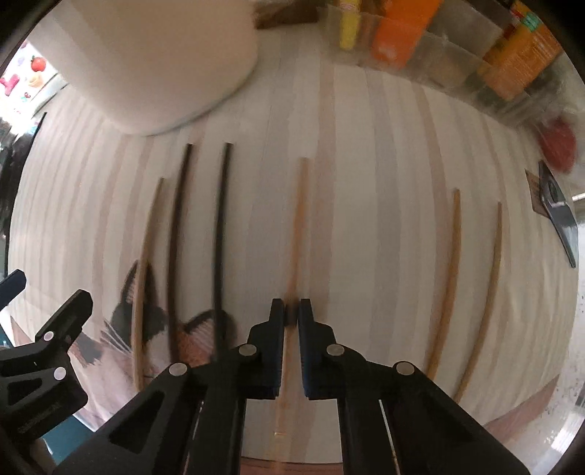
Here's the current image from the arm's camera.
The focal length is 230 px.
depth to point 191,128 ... 14.9 centimetres.
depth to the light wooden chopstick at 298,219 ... 14.0 centimetres.
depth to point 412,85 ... 14.8 centimetres.
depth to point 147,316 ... 13.5 centimetres.
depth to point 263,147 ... 14.5 centimetres.
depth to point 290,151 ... 14.4 centimetres.
